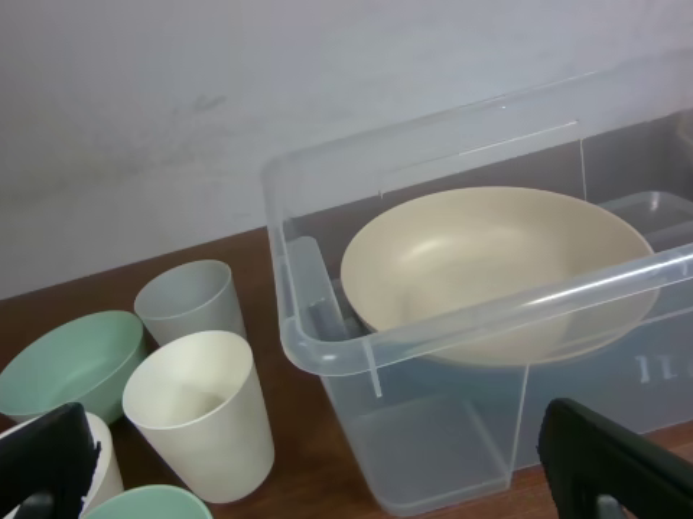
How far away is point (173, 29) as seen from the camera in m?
0.516

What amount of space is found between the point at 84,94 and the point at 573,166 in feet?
1.768

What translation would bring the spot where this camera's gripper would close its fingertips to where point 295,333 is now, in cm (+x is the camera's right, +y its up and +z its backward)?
(-1.5, 0.3, -9.8)

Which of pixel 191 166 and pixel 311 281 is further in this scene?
pixel 191 166

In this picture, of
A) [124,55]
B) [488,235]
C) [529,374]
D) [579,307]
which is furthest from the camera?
[124,55]

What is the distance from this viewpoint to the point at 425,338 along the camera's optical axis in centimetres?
17.9

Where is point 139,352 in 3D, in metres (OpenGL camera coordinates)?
(-0.167, -0.075, -0.368)

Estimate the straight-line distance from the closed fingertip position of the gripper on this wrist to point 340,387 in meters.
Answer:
0.097

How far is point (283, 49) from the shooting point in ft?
1.788

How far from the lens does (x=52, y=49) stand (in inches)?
19.92

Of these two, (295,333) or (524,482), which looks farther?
(524,482)

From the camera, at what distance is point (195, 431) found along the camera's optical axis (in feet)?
0.793

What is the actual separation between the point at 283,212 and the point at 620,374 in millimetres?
226

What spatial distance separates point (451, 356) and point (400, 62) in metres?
0.473

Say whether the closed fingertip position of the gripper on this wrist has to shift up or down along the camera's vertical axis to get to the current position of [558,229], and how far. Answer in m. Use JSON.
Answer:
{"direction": "up", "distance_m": 0.057}

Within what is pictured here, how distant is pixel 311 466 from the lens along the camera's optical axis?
0.300 m

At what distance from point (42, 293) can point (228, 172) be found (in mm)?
306

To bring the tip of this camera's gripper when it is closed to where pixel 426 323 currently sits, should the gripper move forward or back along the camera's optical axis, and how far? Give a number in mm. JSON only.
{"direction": "forward", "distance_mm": 87}

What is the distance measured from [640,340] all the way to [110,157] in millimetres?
574

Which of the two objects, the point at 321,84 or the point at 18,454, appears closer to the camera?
the point at 18,454

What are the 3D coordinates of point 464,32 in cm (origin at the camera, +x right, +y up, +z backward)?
(14.1, 27.4, -57.1)

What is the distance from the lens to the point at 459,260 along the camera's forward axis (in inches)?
15.88

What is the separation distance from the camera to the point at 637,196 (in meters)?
0.480

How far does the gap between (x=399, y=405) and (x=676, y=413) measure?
171mm

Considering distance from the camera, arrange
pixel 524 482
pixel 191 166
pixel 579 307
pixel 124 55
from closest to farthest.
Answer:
pixel 579 307 → pixel 524 482 → pixel 124 55 → pixel 191 166

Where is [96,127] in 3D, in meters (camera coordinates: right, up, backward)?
(-0.302, 0.159, -0.548)

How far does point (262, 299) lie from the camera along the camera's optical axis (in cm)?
48.5
